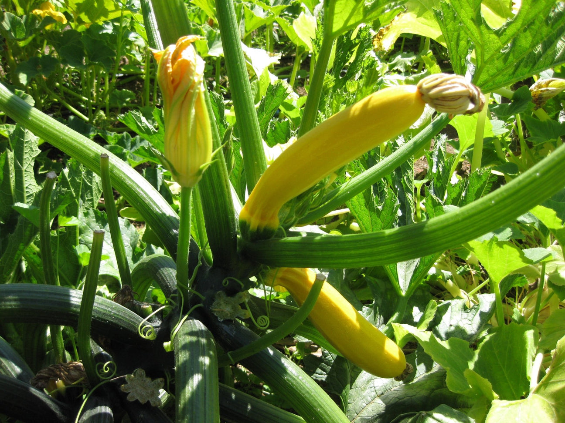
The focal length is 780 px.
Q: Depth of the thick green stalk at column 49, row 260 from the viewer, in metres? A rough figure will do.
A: ~0.68 m.
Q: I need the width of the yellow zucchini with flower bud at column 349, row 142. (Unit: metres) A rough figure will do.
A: ~0.04 m.
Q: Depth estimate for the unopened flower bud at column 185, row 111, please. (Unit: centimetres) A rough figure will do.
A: ~53 cm.
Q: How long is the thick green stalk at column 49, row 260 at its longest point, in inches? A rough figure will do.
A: ~6 in.
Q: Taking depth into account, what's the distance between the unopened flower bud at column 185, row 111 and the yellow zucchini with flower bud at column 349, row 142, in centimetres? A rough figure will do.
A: ~14 cm.
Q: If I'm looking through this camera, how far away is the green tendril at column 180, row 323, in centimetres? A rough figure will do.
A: ~63 cm.
